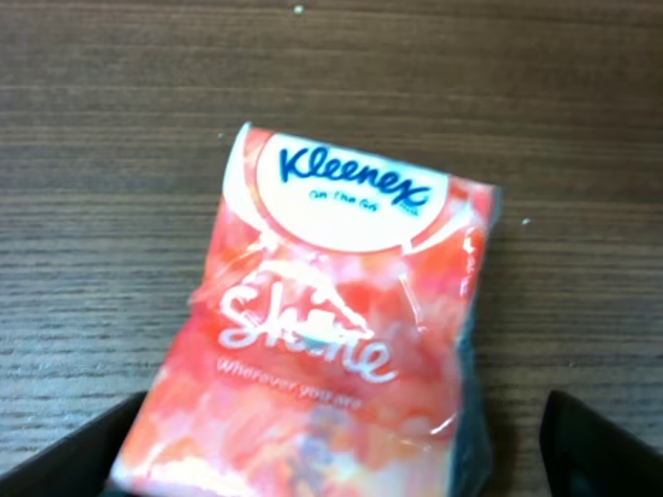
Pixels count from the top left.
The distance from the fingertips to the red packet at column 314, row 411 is 2.4 cm.
